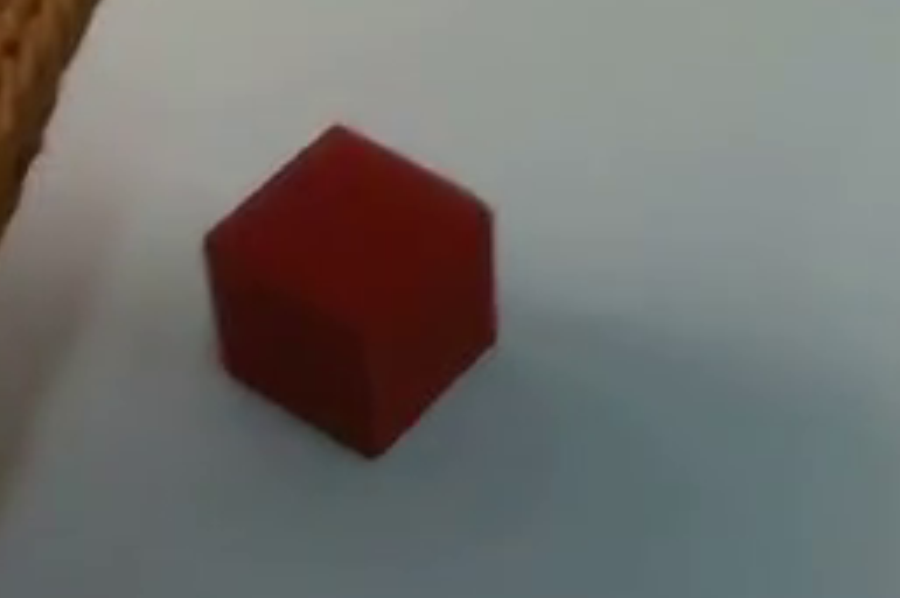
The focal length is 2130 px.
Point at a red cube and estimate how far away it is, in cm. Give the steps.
Location: (348, 288)
Opposite edges: (252, 390), (451, 182)
Apparent span = √((451 − 252)² + (390 − 182)²) = 288 px
Actual span ≈ 7.2 cm
Depth = focal length × actual span / apparent span = 2130 × 7.2 / 288 = 53.2 cm
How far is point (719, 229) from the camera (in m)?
0.57
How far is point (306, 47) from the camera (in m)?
0.62
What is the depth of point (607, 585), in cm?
49.1
